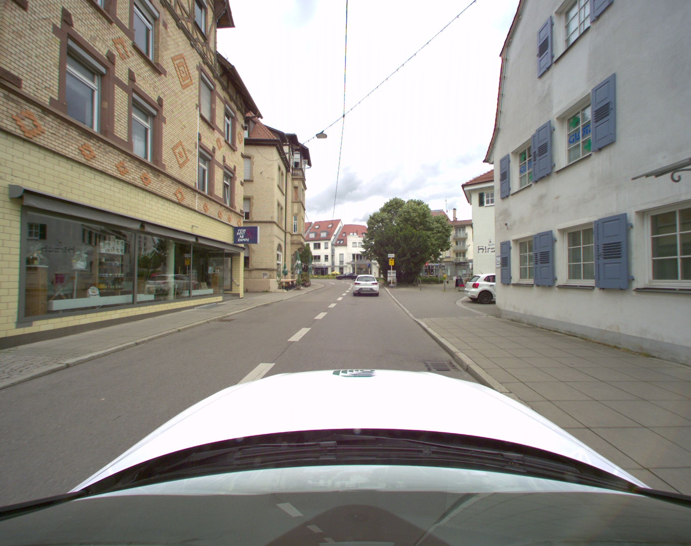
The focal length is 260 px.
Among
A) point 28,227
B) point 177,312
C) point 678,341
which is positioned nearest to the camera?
point 678,341

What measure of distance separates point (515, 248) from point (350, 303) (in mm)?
7748

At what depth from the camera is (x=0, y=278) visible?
15.6 feet

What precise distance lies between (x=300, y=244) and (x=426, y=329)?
21273 millimetres

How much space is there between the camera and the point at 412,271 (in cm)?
2496

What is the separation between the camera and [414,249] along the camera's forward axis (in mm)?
24443

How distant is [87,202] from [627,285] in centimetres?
1164

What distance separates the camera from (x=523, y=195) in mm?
7421

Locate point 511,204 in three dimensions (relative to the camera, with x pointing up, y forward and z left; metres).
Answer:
(2.02, 7.90, -4.94)

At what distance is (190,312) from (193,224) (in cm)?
348

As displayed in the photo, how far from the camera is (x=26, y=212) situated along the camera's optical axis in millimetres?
5083

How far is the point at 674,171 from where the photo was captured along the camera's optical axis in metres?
3.40

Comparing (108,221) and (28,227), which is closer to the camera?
(28,227)

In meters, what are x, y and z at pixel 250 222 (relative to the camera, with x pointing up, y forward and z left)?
(3.84, 20.66, 7.93)

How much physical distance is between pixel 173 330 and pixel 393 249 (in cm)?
2022

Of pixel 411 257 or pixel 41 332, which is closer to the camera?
pixel 41 332

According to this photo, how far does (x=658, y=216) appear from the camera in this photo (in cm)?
455

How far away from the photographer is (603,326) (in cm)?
507

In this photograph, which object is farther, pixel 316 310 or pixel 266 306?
pixel 266 306

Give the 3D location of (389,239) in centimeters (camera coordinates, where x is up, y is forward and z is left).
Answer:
(307, 2521, -384)

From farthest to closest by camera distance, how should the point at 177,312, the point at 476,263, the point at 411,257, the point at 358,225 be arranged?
the point at 358,225 → the point at 411,257 → the point at 476,263 → the point at 177,312

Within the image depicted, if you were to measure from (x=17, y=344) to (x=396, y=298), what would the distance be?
14.0 m

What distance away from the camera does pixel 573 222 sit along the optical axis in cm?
577
